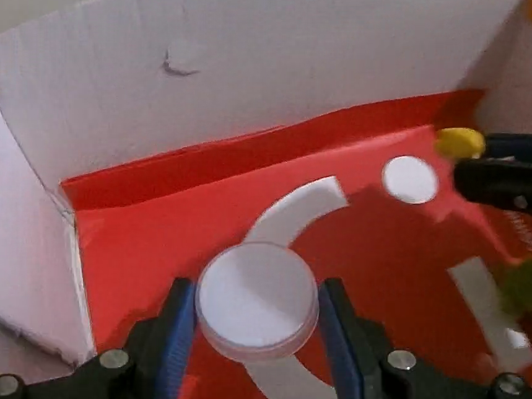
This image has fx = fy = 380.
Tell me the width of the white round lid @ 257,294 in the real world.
1.5 in

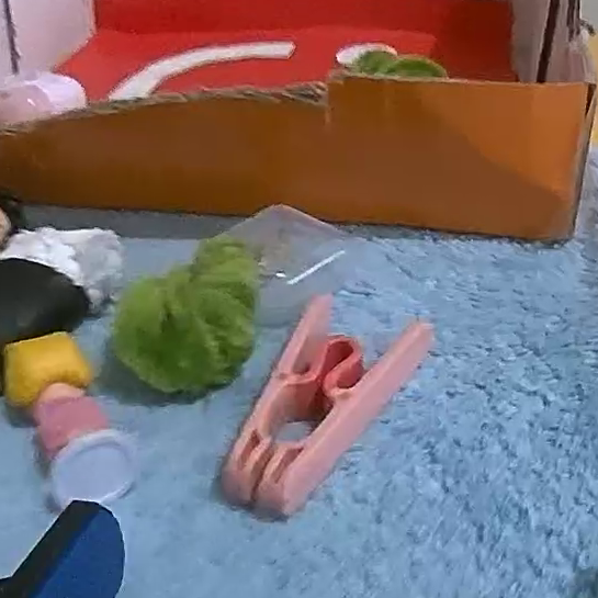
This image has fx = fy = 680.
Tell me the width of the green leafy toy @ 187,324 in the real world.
1.3 in

